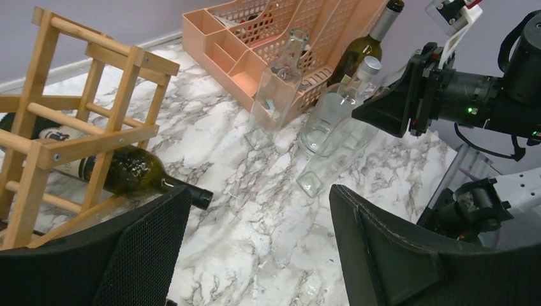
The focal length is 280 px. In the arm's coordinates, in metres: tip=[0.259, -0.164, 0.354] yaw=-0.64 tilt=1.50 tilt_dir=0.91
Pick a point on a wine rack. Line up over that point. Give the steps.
Wine rack: pixel (23, 180)
Where the gripper would land: (209, 296)
Error right in the image: about -0.180 m
Error up in the image: about 0.049 m
Image right, in the arm's axes = (cos(yaw), sin(yaw)) = (cos(-0.64), sin(-0.64)) = (0.802, -0.597)
Image up, in the arm's axes = (-sin(yaw), cos(yaw)) = (0.597, 0.802)
Move = error right * image right + error up * image up = -0.180 * (0.802, -0.597) + 0.049 * (0.597, 0.802) = (-0.115, 0.147) m
New position = tip + move = (0.259, -0.164) + (-0.115, 0.147) = (0.144, -0.017) m
Length of the move = sqrt((-0.115)^2 + 0.147^2) = 0.187 m
Lined up already (within 0.02 m)? 0.187 >= 0.02, so no
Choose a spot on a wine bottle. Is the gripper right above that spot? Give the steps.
Wine bottle: pixel (138, 178)
Where the gripper would land: (209, 296)
Error right in the image: about -0.120 m
Error up in the image: about 0.125 m
Image right, in the arm's axes = (cos(yaw), sin(yaw)) = (cos(-0.64), sin(-0.64)) = (0.802, -0.597)
Image up, in the arm's axes = (-sin(yaw), cos(yaw)) = (0.597, 0.802)
Move = error right * image right + error up * image up = -0.120 * (0.802, -0.597) + 0.125 * (0.597, 0.802) = (-0.022, 0.172) m
New position = tip + move = (0.259, -0.164) + (-0.022, 0.172) = (0.237, 0.008) m
Length of the move = sqrt((-0.022)^2 + 0.172^2) = 0.173 m
Lined up (within 0.02 m)? 0.173 >= 0.02, so no
